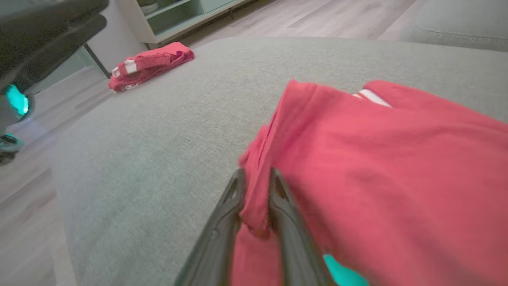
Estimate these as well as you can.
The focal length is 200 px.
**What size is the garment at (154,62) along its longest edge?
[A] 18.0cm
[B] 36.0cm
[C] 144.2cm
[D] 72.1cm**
[A]

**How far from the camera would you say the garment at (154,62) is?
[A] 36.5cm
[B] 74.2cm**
[A]

